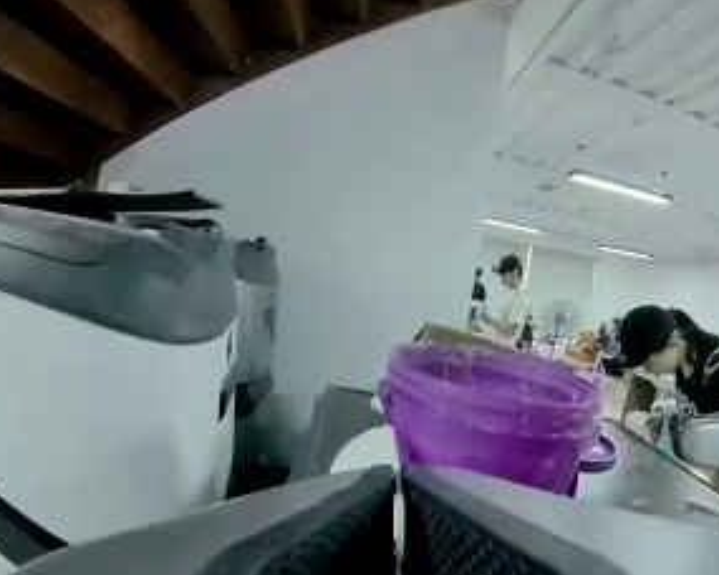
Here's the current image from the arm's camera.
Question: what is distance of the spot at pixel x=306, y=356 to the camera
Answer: 155 cm

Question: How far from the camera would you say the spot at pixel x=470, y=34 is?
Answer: 147 cm

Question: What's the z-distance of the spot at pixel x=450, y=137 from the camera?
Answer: 152 cm

